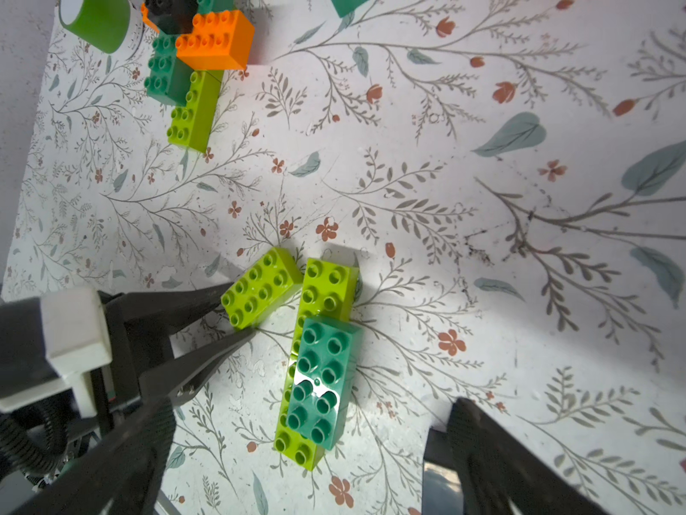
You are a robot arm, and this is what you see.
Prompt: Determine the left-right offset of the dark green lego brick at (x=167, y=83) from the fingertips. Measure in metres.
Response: 0.128 m to the left

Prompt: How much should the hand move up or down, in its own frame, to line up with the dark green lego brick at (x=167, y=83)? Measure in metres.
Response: 0.099 m up

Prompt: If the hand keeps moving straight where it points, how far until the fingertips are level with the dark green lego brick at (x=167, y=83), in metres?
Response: Around 0.222 m

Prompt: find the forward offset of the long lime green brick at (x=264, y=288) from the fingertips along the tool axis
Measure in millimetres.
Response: Around 109 mm

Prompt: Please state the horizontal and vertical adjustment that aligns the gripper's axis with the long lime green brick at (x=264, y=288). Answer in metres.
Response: 0.035 m to the left / 0.025 m down

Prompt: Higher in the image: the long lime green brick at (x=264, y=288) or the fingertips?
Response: The long lime green brick at (x=264, y=288)

